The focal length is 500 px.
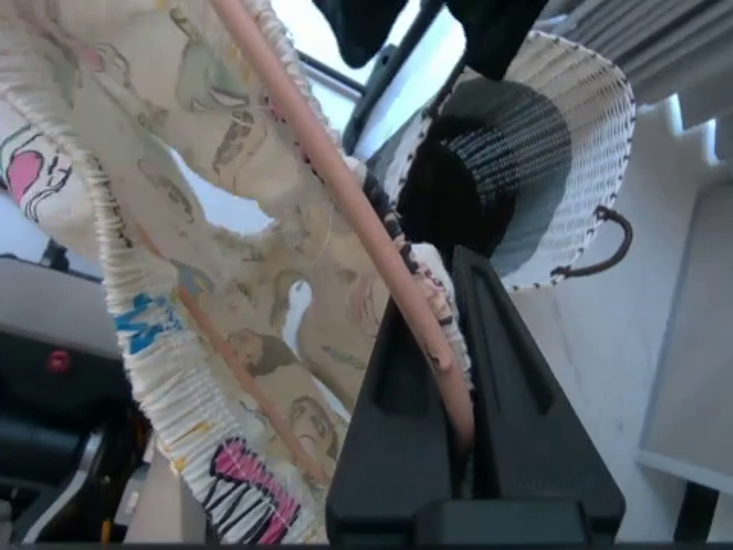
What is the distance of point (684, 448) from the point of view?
1.113 m

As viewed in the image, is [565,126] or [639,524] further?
[639,524]

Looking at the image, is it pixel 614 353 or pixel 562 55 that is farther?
pixel 614 353

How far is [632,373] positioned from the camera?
3.985 ft

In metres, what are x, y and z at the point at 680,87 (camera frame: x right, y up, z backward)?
(0.731, 0.437, -1.095)

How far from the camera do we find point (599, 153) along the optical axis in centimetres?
79.3

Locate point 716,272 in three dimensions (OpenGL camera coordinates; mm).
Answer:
(885, 6, -1182)

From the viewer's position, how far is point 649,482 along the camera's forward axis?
1228 mm

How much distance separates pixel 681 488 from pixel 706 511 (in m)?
0.075

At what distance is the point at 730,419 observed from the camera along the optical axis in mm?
1048

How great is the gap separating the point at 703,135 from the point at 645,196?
27.5 centimetres

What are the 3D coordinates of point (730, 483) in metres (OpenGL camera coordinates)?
(0.788, -0.452, -1.006)

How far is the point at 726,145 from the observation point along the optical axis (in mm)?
1228

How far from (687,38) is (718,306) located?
0.627 metres

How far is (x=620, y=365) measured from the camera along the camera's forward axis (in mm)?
1205

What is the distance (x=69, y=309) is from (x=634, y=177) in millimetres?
1253

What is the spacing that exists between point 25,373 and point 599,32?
1229 mm

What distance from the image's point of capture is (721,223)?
1.213 metres

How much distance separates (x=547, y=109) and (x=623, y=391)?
2.489 ft

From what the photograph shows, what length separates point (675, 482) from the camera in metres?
1.245

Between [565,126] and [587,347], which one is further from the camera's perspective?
[587,347]
